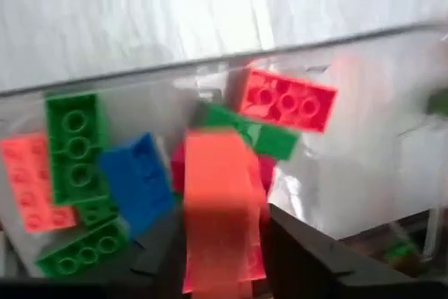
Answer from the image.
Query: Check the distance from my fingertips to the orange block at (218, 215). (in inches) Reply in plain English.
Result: The orange block at (218, 215) sits 0.8 inches from the gripper's fingertips.
